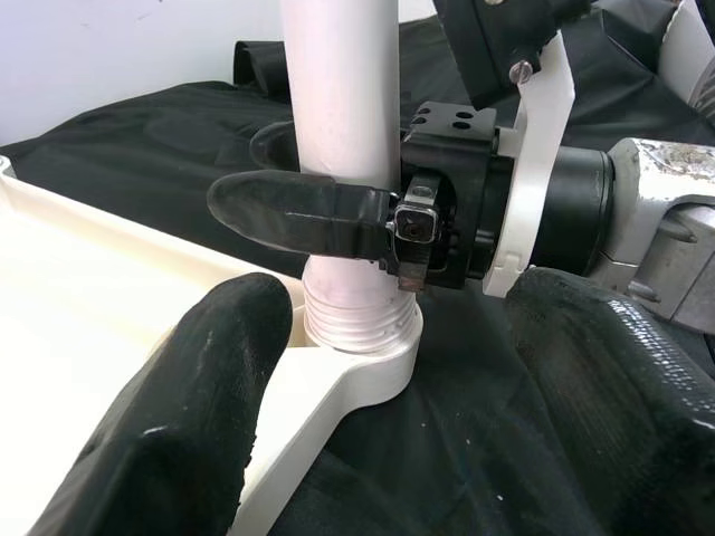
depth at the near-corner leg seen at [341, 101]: 14.1 cm.
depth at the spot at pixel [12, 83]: 42.1 cm.
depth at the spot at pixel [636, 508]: 6.1 cm.
